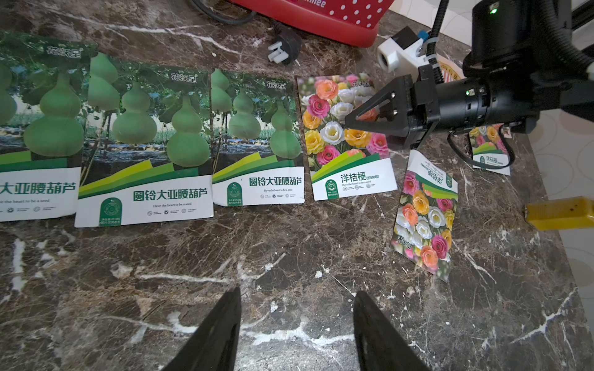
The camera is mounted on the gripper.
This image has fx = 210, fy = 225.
**Question:** Identify whether the tilted flower packet @ <424, 219> is left or right of the gripper in the image.
**Answer:** Right.

**Question:** Robot self-check: advance 0.1 meters in gripper direction; still short of the tilted flower packet @ <424, 219>?
**Answer:** Yes.

